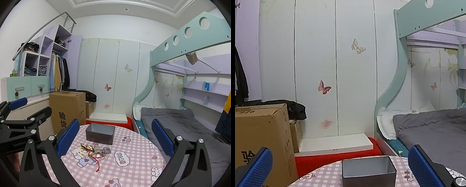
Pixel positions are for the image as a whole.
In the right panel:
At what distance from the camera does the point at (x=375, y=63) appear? ~5.4 feet
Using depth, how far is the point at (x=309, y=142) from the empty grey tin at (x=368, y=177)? ~4.0 feet
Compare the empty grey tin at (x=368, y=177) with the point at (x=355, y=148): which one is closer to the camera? The empty grey tin at (x=368, y=177)
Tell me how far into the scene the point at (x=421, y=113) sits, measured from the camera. ~4.9 feet
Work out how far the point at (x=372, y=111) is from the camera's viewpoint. ~5.5 feet
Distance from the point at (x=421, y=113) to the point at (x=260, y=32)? ~5.6 feet
